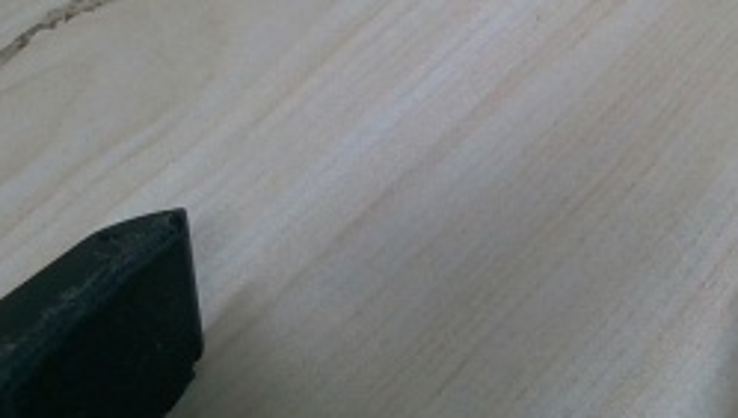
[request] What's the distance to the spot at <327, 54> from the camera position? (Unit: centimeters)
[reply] Depth: 12.7 cm.
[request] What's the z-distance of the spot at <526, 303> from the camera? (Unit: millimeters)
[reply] Somewhere near 102 mm.
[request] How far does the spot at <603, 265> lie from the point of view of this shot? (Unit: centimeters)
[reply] 10.3 cm.
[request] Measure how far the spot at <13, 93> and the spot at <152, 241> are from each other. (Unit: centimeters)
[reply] Best guess: 7.1 cm.
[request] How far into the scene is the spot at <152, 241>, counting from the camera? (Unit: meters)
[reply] Roughly 0.078 m from the viewpoint.
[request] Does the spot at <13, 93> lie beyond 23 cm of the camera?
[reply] No.
